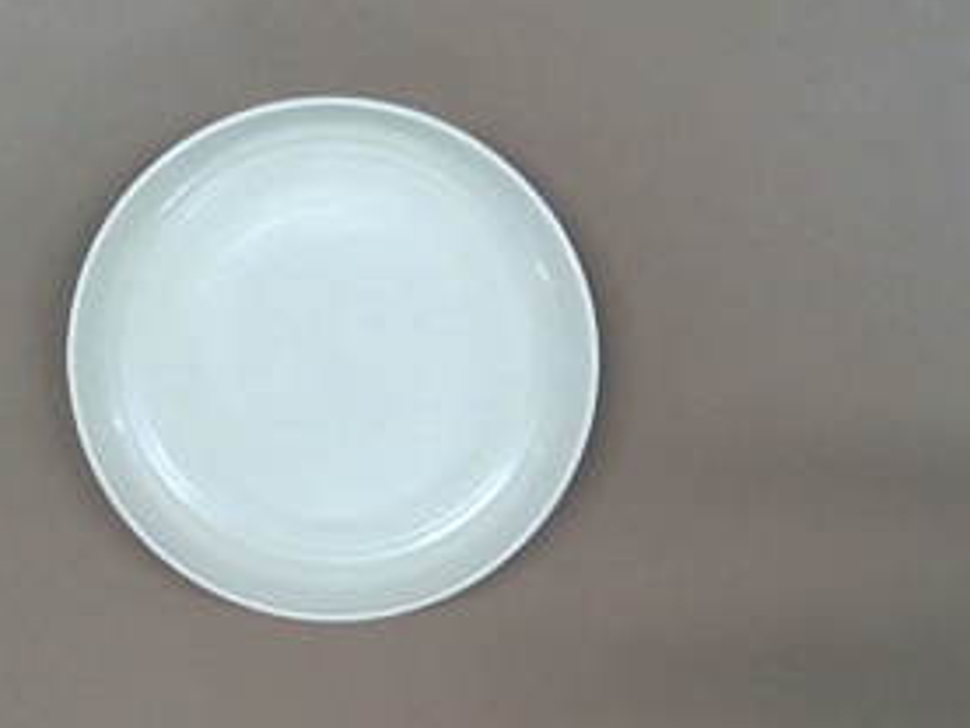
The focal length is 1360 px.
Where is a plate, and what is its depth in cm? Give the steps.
Position in the image: (330, 309)
Edge pixels: (68, 360), (597, 360)
Apparent size = 597 - 68 = 529 px
True size: about 19.8 cm
Distance from the camera = focal length * true size / apparent size = 1360 * 19.8 / 529 = 50.9 cm
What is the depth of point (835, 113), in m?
0.508
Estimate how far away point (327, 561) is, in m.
0.543
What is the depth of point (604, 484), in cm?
54.3
